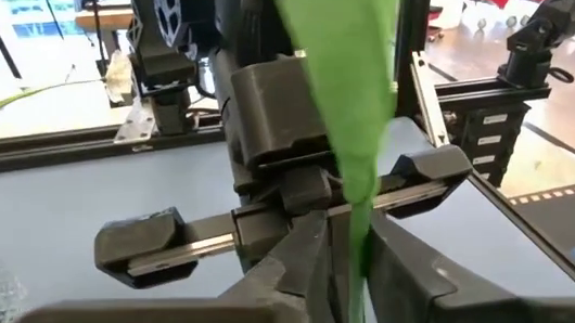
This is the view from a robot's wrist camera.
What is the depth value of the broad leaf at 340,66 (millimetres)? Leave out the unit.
83

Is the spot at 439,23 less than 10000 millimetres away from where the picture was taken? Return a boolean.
true

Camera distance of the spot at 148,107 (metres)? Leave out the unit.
0.600

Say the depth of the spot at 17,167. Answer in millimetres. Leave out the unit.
501

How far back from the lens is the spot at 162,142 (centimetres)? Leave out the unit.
52.3

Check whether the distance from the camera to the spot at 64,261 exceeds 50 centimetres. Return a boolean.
false

